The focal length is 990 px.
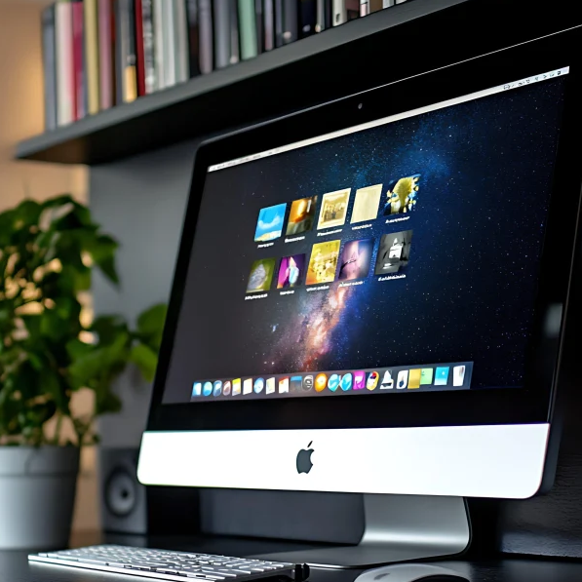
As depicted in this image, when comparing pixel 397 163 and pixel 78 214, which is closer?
pixel 397 163

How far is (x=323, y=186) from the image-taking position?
3.88 ft

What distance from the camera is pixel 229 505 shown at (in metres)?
1.61

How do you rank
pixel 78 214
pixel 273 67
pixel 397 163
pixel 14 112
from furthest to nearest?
pixel 14 112, pixel 78 214, pixel 273 67, pixel 397 163

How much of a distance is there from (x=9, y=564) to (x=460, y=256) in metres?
0.65

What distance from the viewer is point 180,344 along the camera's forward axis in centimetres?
132

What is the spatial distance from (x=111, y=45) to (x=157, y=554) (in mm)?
973

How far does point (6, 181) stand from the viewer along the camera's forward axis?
3.12 metres

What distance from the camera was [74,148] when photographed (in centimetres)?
187

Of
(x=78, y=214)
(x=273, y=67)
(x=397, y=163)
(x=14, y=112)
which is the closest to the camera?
(x=397, y=163)

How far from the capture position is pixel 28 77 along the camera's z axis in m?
3.20

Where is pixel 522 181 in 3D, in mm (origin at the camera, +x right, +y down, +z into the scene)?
(226, -107, 965)

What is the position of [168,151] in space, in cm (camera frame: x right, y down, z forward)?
(-23, -26, 187)

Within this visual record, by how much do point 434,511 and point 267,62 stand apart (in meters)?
0.65

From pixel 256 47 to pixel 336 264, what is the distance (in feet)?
1.60

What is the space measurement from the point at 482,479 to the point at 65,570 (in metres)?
0.47

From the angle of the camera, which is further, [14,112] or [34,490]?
[14,112]

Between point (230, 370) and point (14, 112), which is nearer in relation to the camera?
point (230, 370)

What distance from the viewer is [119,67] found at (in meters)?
1.72

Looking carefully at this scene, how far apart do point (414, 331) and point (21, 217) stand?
856 mm

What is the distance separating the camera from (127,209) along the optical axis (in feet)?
6.46

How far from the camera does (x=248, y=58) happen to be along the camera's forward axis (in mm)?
1441

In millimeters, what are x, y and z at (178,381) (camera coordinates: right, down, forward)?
(-146, 118, 1300)
